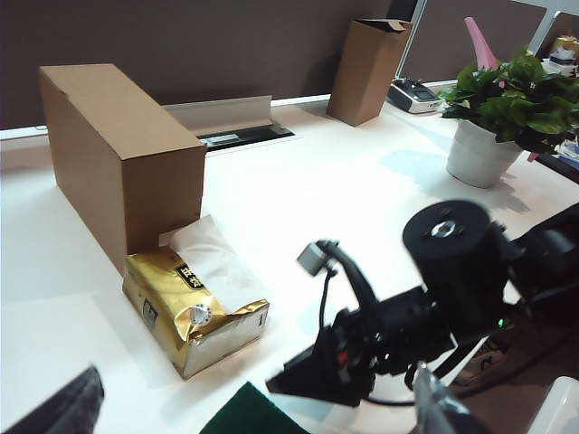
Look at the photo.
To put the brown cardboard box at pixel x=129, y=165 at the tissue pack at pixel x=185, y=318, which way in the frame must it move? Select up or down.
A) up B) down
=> B) down
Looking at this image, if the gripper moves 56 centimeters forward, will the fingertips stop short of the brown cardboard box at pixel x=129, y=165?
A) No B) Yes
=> A) No
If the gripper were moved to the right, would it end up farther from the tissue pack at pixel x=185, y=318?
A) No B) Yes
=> B) Yes
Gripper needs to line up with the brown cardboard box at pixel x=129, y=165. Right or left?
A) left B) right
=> A) left
